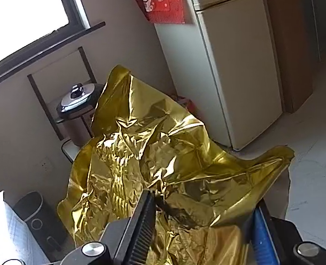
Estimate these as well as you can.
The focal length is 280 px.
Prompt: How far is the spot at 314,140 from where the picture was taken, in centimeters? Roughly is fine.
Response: 148 cm.

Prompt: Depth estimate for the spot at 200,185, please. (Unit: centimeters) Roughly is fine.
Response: 11 cm.

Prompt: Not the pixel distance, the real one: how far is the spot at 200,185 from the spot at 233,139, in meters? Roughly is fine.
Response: 1.52 m.

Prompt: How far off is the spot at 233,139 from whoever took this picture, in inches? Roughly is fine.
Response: 62 in.

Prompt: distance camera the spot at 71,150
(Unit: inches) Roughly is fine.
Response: 56 in.

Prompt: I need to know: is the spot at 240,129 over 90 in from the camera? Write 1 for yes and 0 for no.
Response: 0

